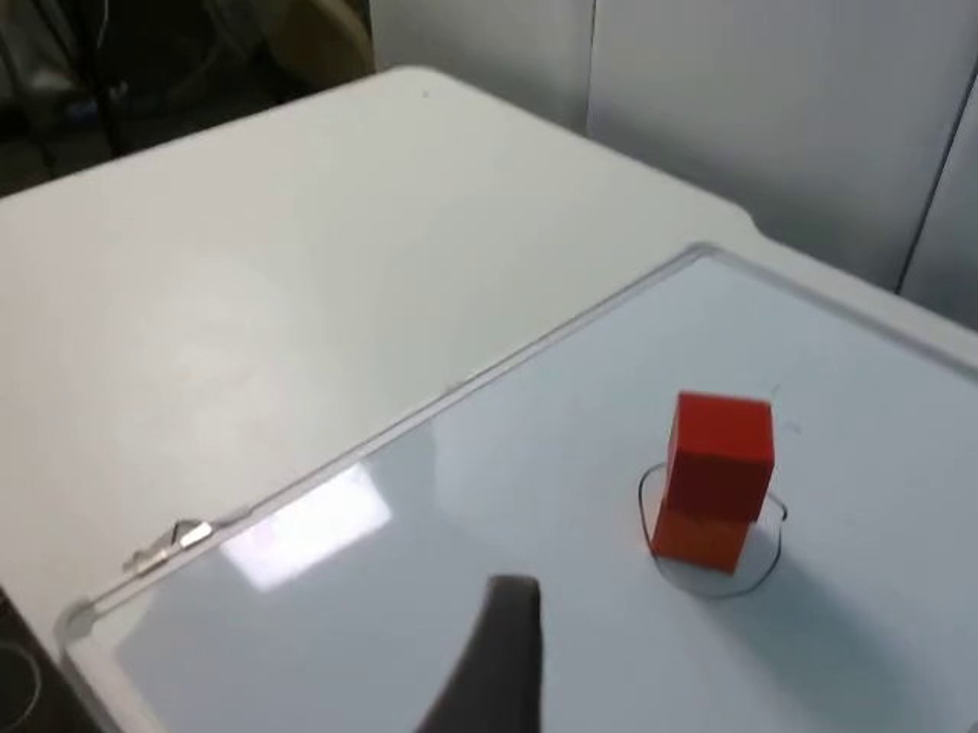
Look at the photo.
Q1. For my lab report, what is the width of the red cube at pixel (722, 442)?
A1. Close to 5.1 centimeters.

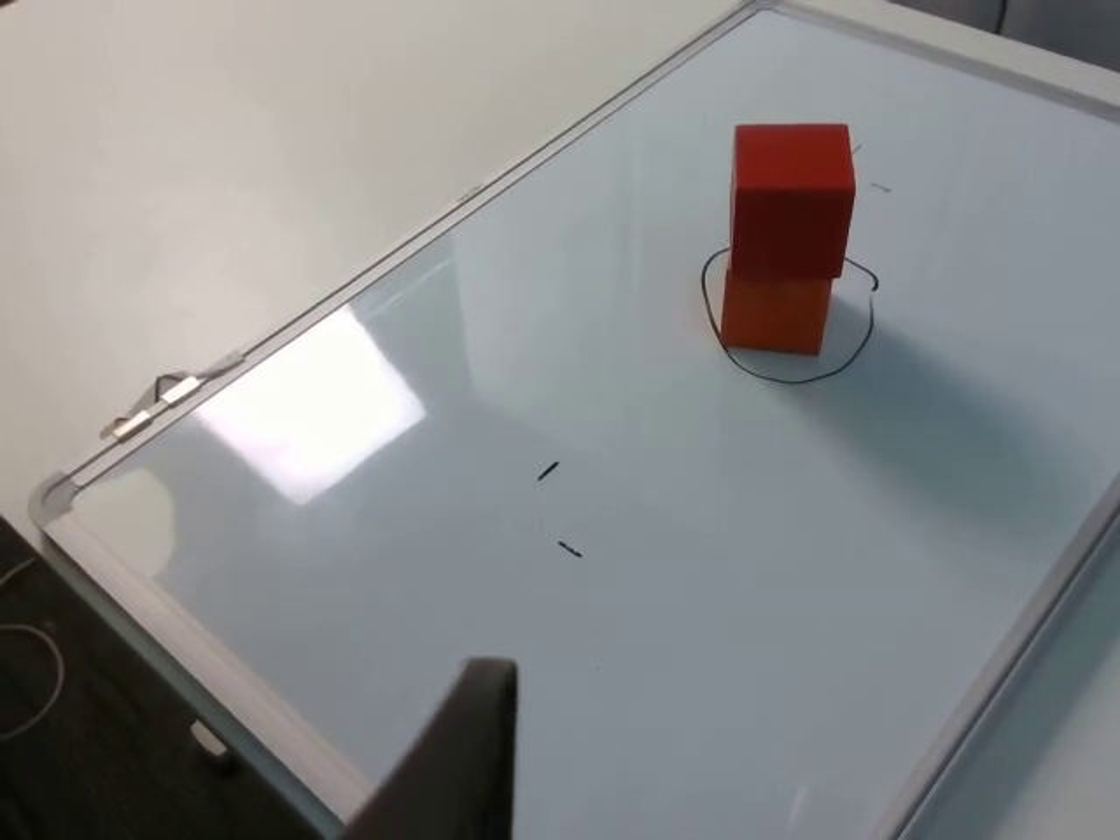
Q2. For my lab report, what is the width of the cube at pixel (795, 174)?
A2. Close to 4.9 centimeters.

